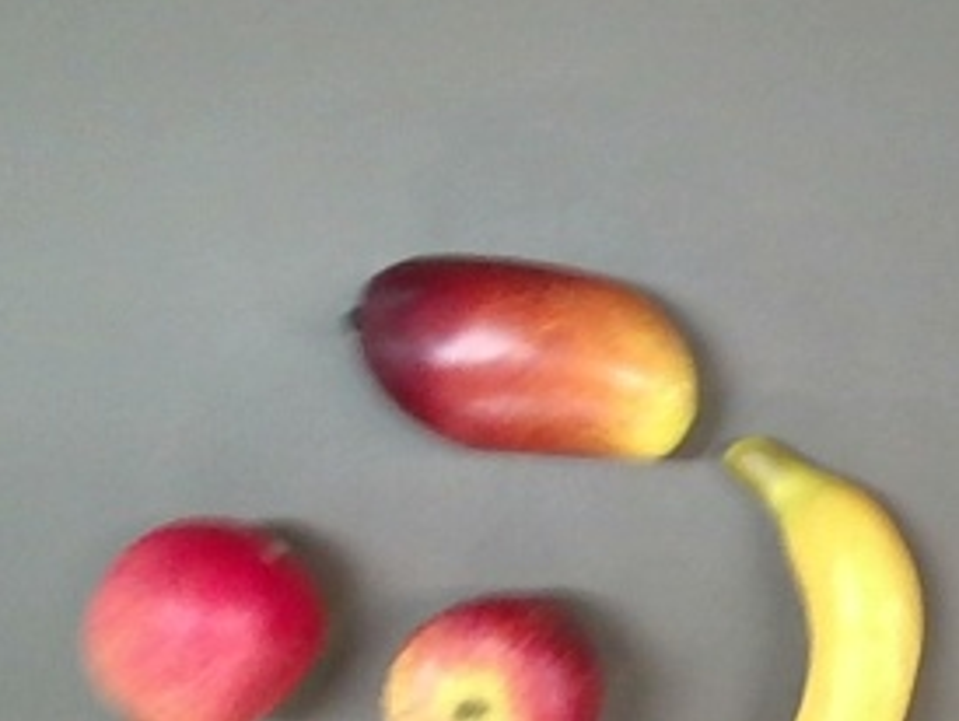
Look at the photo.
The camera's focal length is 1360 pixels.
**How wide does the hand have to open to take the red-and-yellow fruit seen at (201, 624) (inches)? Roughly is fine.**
3

